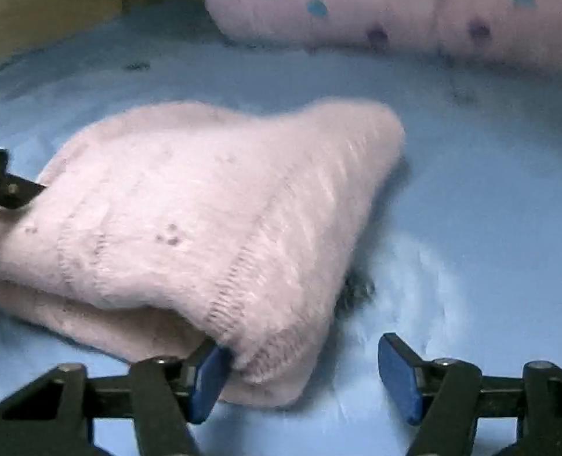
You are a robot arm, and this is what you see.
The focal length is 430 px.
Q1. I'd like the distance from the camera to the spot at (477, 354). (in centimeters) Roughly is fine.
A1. 17 cm

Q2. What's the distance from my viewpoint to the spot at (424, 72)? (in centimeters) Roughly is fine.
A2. 67 cm

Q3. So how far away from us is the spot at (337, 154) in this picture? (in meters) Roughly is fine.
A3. 0.20 m

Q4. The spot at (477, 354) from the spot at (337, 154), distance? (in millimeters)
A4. 113 mm

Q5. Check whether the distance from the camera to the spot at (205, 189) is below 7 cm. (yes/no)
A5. no

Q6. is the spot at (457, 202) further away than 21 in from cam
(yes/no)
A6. no

